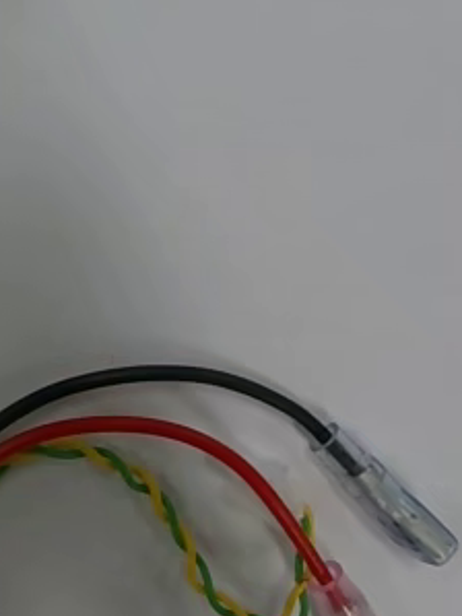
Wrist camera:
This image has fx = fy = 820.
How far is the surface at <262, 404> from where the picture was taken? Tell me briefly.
That's 4.0 in.
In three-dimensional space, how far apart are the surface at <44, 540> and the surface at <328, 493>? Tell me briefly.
It's about 1.5 in.
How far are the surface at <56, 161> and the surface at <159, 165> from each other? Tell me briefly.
Roughly 0.5 in.
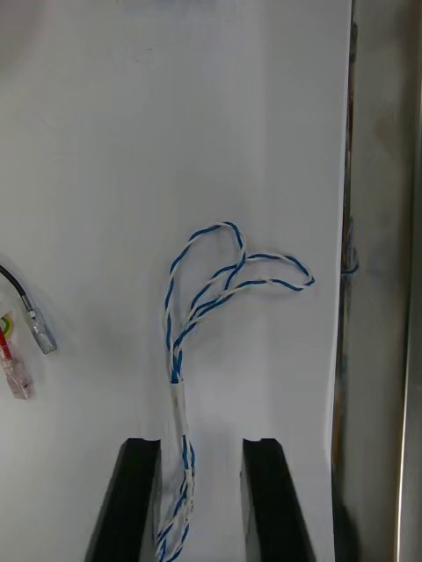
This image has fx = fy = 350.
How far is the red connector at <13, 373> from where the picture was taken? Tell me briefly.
That's 5.0 in.
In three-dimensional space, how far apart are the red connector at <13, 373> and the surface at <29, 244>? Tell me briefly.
It's about 1.9 in.
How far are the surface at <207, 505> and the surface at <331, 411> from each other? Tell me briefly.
Roughly 2.5 in.
